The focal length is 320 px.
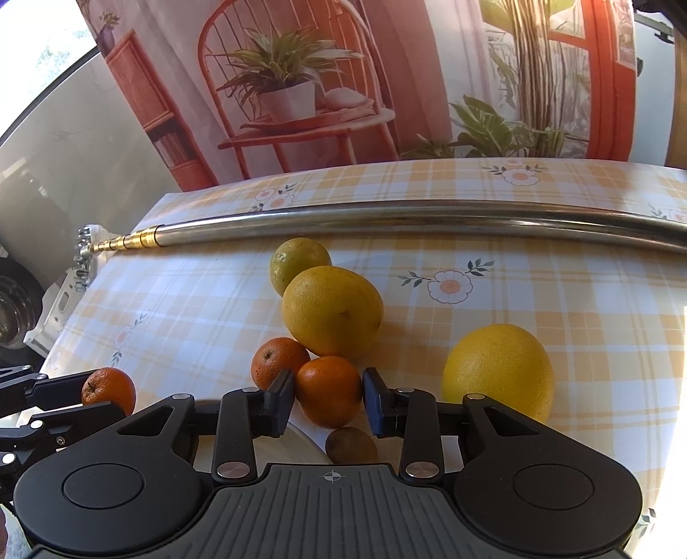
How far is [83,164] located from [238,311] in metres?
1.204

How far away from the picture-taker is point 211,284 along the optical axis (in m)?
0.295

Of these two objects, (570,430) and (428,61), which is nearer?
(570,430)

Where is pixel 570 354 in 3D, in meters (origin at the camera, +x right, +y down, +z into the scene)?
(0.143, 0.032, 0.148)

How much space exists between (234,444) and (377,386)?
0.060 m

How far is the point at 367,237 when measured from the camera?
265 millimetres

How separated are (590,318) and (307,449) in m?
0.187

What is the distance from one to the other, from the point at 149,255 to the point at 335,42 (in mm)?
498

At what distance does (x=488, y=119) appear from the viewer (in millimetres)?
478

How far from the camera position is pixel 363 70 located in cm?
49.6

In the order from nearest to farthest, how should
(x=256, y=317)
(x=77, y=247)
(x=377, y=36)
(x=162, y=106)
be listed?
1. (x=256, y=317)
2. (x=377, y=36)
3. (x=77, y=247)
4. (x=162, y=106)

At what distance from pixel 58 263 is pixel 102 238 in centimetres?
87.9

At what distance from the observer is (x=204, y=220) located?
13.04 inches

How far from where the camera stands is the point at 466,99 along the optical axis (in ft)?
1.540

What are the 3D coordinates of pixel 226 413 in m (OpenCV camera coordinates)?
(-0.028, 0.031, 0.082)

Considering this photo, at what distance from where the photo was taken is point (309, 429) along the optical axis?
0.174 meters

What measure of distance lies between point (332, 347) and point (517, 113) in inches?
22.37

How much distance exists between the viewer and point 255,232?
30.3 cm

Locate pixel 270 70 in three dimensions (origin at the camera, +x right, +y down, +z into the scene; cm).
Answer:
(-12.3, -48.3, 54.1)

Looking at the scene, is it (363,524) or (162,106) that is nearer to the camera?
(363,524)

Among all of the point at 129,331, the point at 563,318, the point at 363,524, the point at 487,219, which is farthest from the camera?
the point at 129,331

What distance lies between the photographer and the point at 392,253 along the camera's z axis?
246 mm
